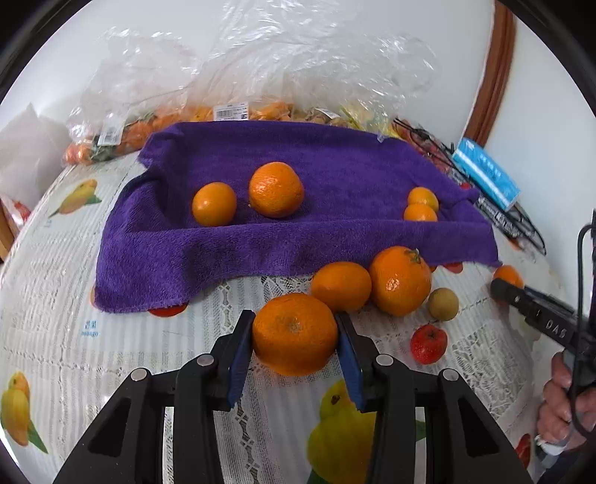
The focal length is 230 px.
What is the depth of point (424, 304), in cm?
14.8
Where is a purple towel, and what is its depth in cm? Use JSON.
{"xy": [158, 257], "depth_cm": 10.4}
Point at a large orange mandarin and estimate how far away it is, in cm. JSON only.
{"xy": [276, 190], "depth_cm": 15.3}
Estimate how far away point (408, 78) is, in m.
0.205
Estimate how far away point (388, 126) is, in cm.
26.1
